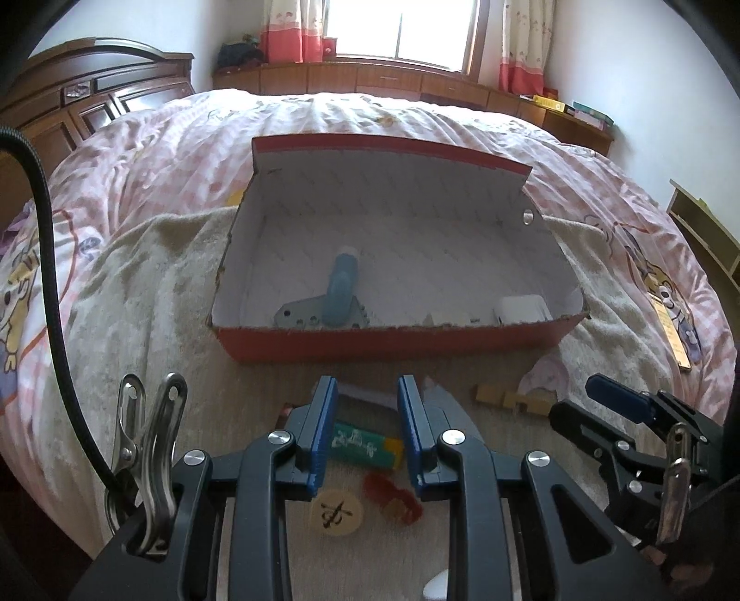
How far off is the surface at [503, 213] from the surface at [421, 298]?
165 millimeters
If I'm looking through this camera, how far away is the surface at [421, 298]?
231 millimeters
Depth to the surface at [163, 148], please.
404 millimeters
In this image, which is closer: the surface at [503, 213] or the surface at [265, 345]?
the surface at [265, 345]
Please estimate how far the surface at [441, 464] lies from the surface at [177, 166].
503 millimeters
Is it the surface at [177, 166] or the surface at [441, 464] that's closer to the camera?
the surface at [441, 464]
